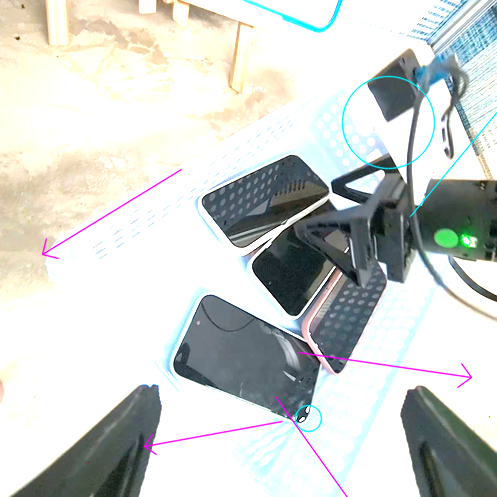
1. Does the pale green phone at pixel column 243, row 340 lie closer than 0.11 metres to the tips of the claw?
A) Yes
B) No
B)
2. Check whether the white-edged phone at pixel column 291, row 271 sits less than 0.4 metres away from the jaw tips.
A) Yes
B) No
A)
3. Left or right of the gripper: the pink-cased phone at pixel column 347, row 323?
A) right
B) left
A)
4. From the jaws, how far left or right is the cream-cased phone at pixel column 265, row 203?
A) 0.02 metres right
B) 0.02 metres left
B)
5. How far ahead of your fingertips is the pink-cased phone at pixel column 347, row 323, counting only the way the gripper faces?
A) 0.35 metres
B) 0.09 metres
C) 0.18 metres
C)
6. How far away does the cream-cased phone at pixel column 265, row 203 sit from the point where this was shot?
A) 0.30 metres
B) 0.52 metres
A)
